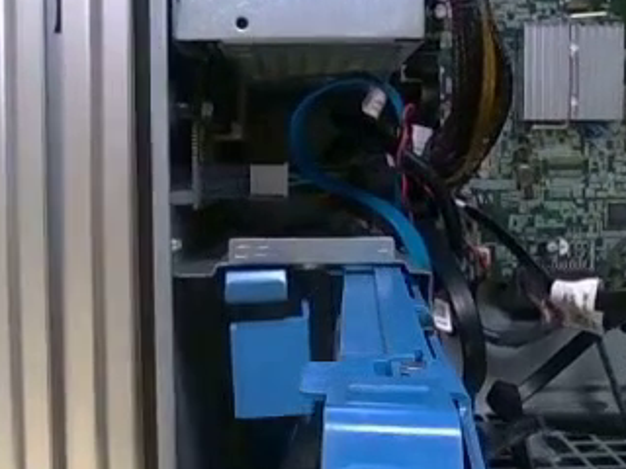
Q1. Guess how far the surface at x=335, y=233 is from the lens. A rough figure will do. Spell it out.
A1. Two hundred fifty-seven millimetres

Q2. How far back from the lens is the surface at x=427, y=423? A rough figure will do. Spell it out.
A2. One hundred sixteen millimetres

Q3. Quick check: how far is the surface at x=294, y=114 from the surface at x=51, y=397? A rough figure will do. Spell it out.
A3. One hundred ninety-two millimetres

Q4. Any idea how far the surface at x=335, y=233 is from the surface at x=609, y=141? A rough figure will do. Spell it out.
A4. One hundred fifty-three millimetres

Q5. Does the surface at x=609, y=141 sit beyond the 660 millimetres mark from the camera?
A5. No

